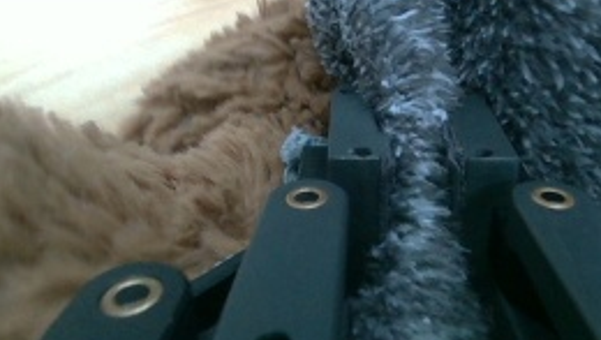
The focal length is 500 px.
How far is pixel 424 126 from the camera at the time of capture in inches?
3.65

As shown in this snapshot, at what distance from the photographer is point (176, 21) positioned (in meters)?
0.240

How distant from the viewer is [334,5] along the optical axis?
0.382 ft

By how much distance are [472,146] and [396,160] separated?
1.5 cm

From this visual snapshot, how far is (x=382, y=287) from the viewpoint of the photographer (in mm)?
83

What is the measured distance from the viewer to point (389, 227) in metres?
0.088

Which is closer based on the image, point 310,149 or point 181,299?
point 181,299

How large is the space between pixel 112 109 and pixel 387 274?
0.162m

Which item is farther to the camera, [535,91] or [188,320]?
[535,91]

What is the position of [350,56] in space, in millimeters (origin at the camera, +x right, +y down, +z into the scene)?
(12, -27, 116)

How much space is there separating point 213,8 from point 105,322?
20.9cm

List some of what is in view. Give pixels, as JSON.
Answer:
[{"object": "bear", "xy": [19, 202]}]

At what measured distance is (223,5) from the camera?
248mm

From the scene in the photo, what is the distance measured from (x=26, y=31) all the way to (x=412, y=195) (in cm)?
20.6

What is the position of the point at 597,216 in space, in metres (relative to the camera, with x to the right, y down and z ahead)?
(0.042, 0.007, 0.067)

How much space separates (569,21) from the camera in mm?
85

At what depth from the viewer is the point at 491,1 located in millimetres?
96

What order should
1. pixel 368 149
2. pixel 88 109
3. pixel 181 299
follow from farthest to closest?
pixel 88 109 → pixel 368 149 → pixel 181 299
